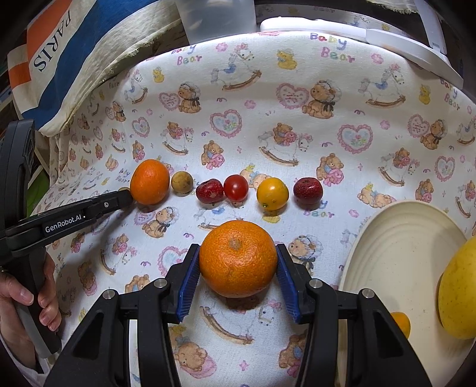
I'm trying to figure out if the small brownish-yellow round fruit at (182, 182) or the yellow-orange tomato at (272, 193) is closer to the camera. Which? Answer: Comparing the small brownish-yellow round fruit at (182, 182) and the yellow-orange tomato at (272, 193), the smaller distance from the camera belongs to the yellow-orange tomato.
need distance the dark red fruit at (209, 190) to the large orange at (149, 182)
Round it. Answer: Measured in 3D, the distance from the dark red fruit at (209, 190) to the large orange is 6 cm.
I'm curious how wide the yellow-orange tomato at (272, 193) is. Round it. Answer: For the yellow-orange tomato at (272, 193), the width is 3 cm.
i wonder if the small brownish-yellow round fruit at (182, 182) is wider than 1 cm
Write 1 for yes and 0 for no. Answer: 1
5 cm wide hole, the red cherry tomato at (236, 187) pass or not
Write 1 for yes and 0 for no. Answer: 1
